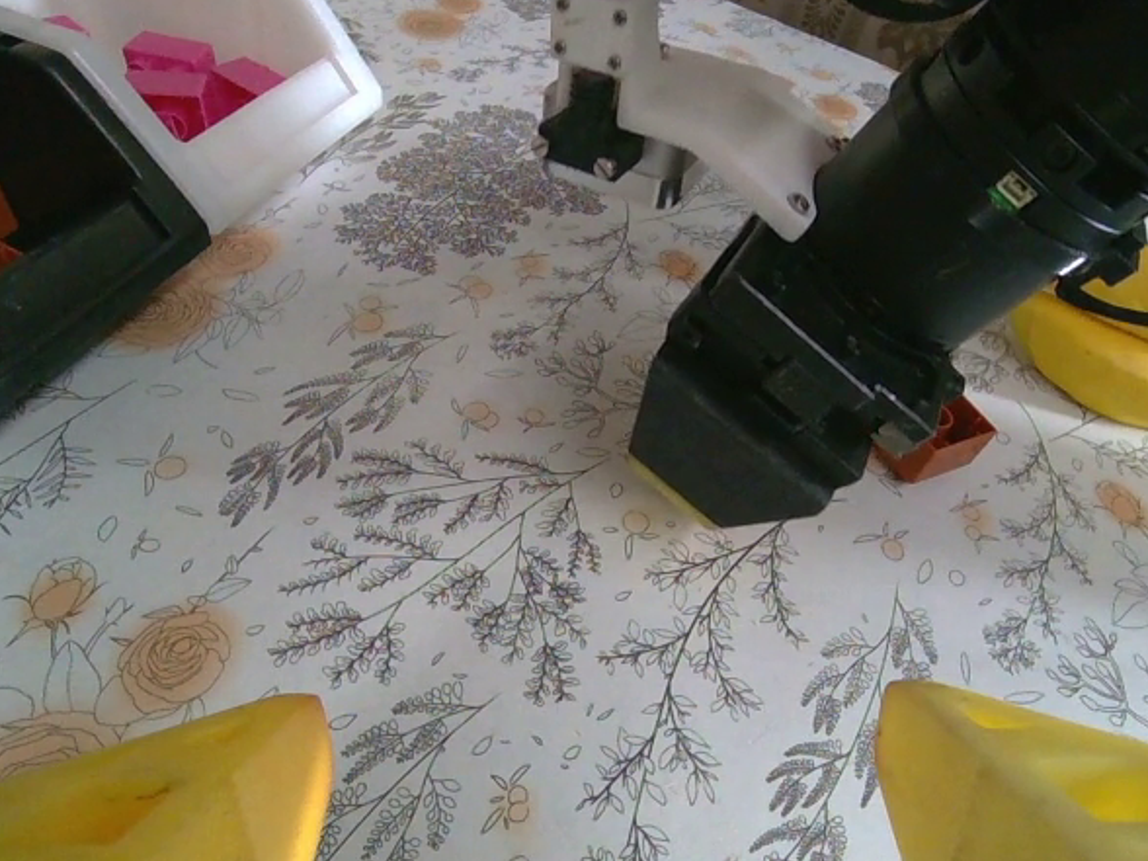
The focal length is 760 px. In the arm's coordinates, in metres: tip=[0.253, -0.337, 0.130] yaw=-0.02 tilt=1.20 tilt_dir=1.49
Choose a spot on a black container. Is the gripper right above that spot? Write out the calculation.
Black container: pixel (75, 252)
Spot straight below the gripper: below the image
Error right in the image ≈ -0.153 m
Error up in the image ≈ 0.165 m
Image right, in the arm's axes = (cos(yaw), sin(yaw)) = (cos(-0.02), sin(-0.02)) = (1.000, -0.020)
Image up, in the arm's axes = (-sin(yaw), cos(yaw)) = (0.020, 1.000)
Move = error right × image right + error up × image up = -0.153 × (1.000, -0.020) + 0.165 × (0.020, 1.000) = (-0.150, 0.168) m
New position = tip + move = (0.253, -0.337) + (-0.150, 0.168) = (0.103, -0.169) m
Distance to move = √((-0.150)² + 0.168²) = 0.225 m
Lined up (within 0.02 m)? 0.225 ≥ 0.02, so no
